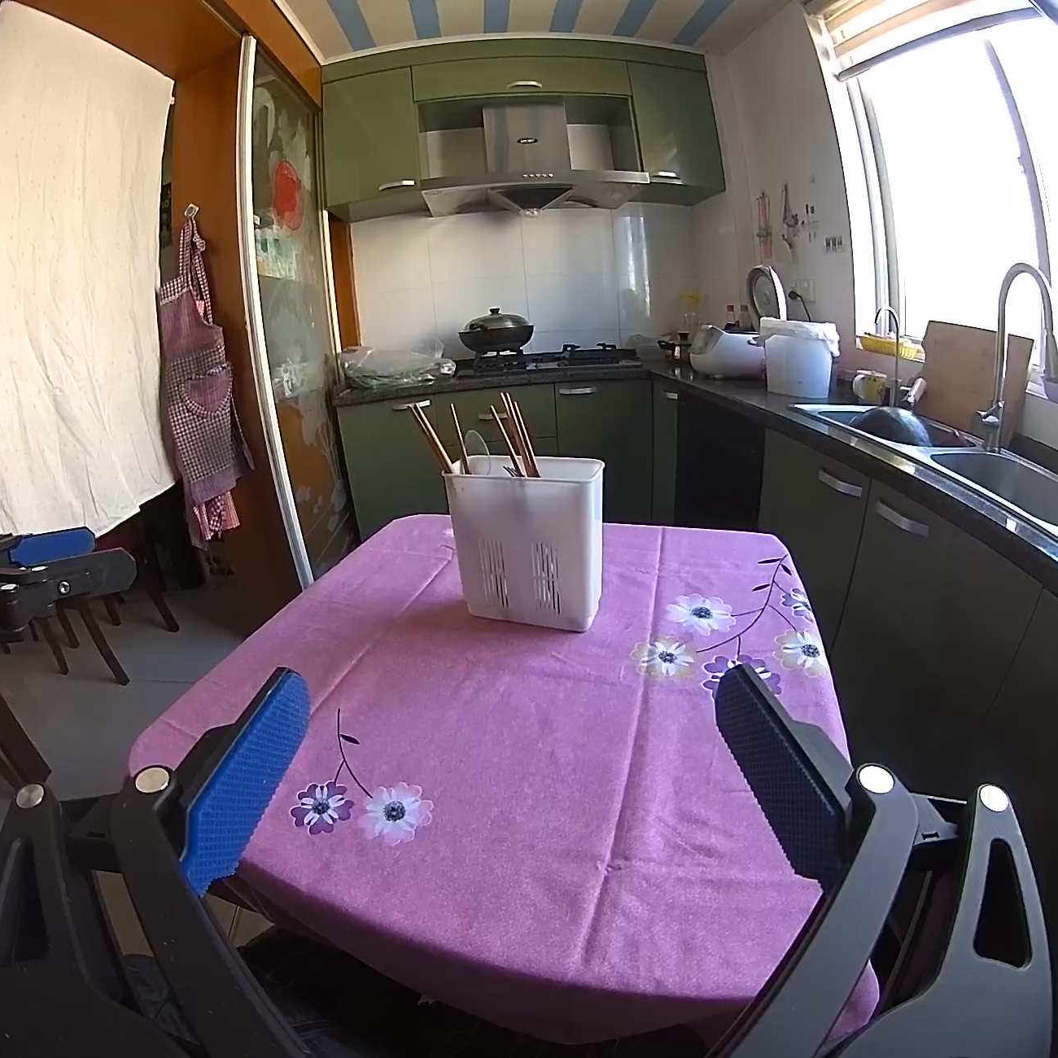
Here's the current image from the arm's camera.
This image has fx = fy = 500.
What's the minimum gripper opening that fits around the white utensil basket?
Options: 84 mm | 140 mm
140 mm

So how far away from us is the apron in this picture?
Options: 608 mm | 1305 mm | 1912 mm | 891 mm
1305 mm

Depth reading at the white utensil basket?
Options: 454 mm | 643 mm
454 mm

